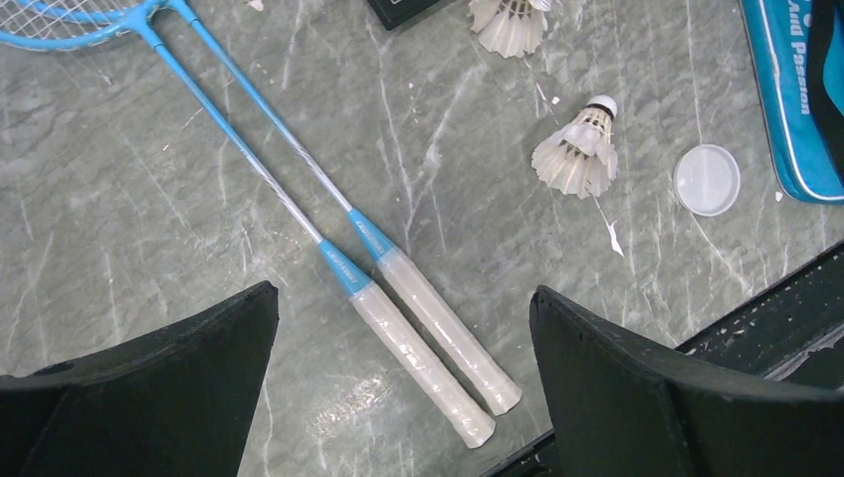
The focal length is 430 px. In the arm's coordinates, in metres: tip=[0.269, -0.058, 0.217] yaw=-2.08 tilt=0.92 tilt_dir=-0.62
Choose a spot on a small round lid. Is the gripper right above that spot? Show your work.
Small round lid: pixel (708, 178)
Going straight down, the gripper lands at: (378, 269)
Error right in the image ≈ 0.307 m
Error up in the image ≈ 0.087 m
Image right, in the arm's axes = (cos(yaw), sin(yaw)) = (cos(-2.08), sin(-2.08)) = (-0.487, -0.873)
Image up, in the arm's axes = (-sin(yaw), cos(yaw)) = (0.873, -0.487)
Move = error right × image right + error up × image up = 0.307 × (-0.487, -0.873) + 0.087 × (0.873, -0.487) = (-0.074, -0.310) m
New position = tip + move = (0.269, -0.058) + (-0.074, -0.310) = (0.195, -0.368) m
Length of the move = √((-0.074)² + (-0.310)²) = 0.319 m
Lined up (within 0.02 m)? 0.319 ≥ 0.02, so no
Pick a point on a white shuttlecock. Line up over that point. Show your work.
White shuttlecock: pixel (581, 171)
Going straight down, the gripper lands at: (378, 269)
Error right in the image ≈ 0.173 m
Error up in the image ≈ 0.085 m
Image right, in the arm's axes = (cos(yaw), sin(yaw)) = (cos(-2.08), sin(-2.08)) = (-0.487, -0.873)
Image up, in the arm's axes = (-sin(yaw), cos(yaw)) = (0.873, -0.487)
Move = error right × image right + error up × image up = 0.173 × (-0.487, -0.873) + 0.085 × (0.873, -0.487) = (-0.010, -0.192) m
New position = tip + move = (0.269, -0.058) + (-0.010, -0.192) = (0.259, -0.250) m
Length of the move = √((-0.010)² + (-0.192)²) = 0.192 m
Lined up before moving (within 0.02 m)? 0.192 ≥ 0.02, so no
